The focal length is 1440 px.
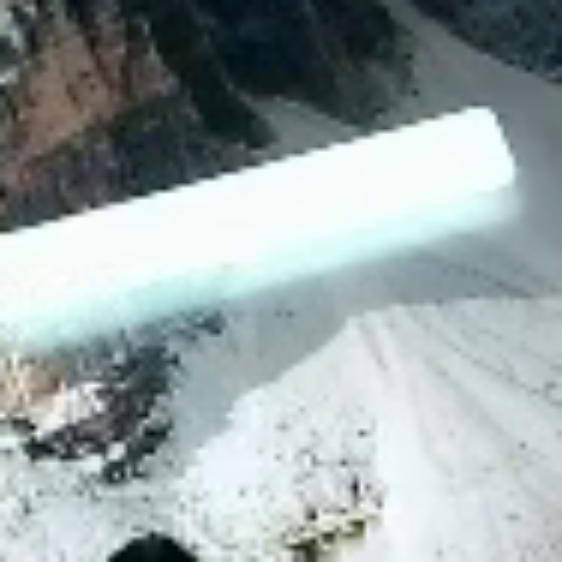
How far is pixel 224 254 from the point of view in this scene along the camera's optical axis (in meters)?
0.585

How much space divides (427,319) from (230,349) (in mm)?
79

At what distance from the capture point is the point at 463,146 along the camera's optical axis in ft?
2.035

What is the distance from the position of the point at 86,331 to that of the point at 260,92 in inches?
5.56

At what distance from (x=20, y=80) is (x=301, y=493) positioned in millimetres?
222

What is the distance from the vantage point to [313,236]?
59.1 centimetres

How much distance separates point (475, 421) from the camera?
1.837 feet

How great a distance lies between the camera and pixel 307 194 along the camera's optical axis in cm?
60.0

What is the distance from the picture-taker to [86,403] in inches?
21.71

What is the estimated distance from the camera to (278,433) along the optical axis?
55.1 cm

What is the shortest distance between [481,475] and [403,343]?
0.060m

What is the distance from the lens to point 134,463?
542 millimetres

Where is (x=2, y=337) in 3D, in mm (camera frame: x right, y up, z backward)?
(-109, -22, -560)

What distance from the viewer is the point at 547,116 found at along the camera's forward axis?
2.082 feet

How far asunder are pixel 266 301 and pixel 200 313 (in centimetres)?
2.7

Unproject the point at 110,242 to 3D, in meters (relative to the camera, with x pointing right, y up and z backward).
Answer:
(-0.069, 0.016, -0.583)

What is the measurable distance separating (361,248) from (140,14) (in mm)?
151

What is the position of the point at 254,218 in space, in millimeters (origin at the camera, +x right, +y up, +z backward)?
(-11, 26, -593)
